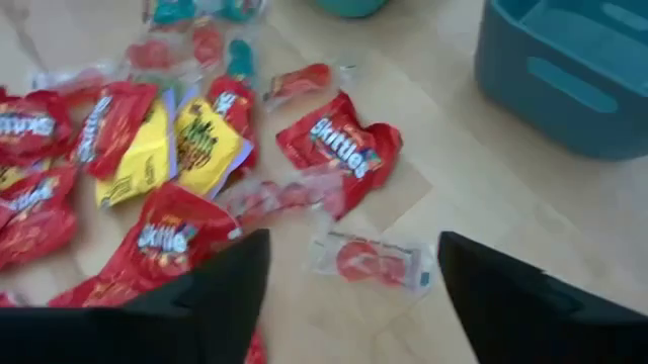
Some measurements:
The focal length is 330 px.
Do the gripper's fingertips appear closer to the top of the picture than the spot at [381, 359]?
yes
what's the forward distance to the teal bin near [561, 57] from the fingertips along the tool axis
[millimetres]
~75 millimetres
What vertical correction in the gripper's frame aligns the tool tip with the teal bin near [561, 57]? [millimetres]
58 millimetres up
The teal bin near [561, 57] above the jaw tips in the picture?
yes
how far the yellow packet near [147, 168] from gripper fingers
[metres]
~0.195 metres
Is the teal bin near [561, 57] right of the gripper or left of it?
right
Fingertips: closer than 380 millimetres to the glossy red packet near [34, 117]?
yes
